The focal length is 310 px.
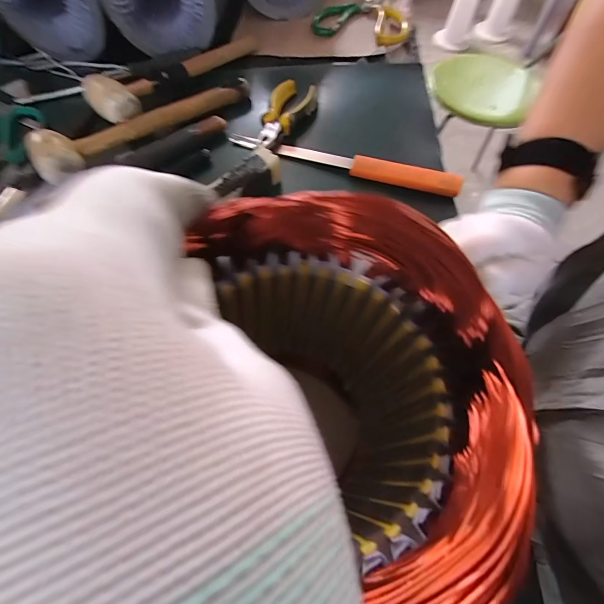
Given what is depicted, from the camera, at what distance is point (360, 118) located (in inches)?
15.55

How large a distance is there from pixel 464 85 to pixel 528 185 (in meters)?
0.940

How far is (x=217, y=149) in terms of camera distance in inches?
14.66

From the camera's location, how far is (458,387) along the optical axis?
0.372 ft

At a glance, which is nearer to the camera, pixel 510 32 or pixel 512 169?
pixel 512 169

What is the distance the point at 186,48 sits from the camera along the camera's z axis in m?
0.454

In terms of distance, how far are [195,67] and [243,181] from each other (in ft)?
0.838

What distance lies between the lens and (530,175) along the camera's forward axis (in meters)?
0.243

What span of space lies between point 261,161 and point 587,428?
33.7 cm

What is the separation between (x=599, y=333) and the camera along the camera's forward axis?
0.202 m

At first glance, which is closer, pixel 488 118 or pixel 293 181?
pixel 293 181

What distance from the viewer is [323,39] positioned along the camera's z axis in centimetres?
47.2

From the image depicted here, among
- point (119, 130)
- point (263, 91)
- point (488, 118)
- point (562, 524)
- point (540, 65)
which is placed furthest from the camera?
point (540, 65)

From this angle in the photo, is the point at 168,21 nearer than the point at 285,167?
No

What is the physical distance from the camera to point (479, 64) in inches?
37.97

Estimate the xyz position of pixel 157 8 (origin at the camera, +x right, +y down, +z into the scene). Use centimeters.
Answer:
(-19.7, -40.0, 41.6)

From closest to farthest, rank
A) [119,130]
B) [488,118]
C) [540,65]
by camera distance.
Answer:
[119,130]
[488,118]
[540,65]

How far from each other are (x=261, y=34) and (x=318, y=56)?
0.375 feet

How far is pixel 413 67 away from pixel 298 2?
245 mm

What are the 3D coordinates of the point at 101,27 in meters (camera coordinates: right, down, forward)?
(-0.291, -0.398, 0.443)

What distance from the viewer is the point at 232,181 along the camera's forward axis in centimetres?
30.8

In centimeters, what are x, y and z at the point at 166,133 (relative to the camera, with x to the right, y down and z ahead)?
(-16.7, -20.8, 37.6)

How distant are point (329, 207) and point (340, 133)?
0.343 m
